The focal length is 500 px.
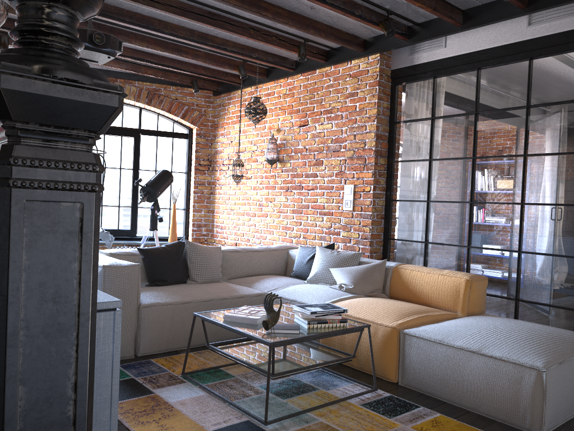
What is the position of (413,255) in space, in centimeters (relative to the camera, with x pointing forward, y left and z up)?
(462, -118, -34)

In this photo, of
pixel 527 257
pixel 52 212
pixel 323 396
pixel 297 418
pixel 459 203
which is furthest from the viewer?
pixel 459 203

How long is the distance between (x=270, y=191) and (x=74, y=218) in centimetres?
516

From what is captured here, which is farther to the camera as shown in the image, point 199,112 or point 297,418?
point 199,112

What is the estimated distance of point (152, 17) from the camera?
14.7ft

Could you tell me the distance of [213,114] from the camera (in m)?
6.97

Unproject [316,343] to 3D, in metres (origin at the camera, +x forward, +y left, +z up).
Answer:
(3.18, -0.19, -0.80)

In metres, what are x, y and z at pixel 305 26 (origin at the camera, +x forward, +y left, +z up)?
(4.29, -0.16, 1.66)

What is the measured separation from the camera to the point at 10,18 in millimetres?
4661

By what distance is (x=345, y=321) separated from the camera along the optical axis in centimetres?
286

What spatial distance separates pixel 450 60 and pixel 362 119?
95 cm

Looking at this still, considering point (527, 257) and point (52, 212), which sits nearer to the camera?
point (52, 212)

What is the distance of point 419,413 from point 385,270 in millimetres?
1632

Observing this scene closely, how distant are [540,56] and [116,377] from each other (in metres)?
3.84

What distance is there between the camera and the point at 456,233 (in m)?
4.29

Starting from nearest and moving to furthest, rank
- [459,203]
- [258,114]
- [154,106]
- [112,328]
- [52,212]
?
[52,212]
[112,328]
[459,203]
[258,114]
[154,106]

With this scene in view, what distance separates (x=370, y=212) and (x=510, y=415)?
2472mm

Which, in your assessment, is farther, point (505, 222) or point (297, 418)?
point (505, 222)

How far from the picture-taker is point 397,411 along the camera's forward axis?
268cm

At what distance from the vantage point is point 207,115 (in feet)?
22.7

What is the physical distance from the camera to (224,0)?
376cm

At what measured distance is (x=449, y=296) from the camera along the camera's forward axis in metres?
3.68

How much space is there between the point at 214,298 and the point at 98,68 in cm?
403
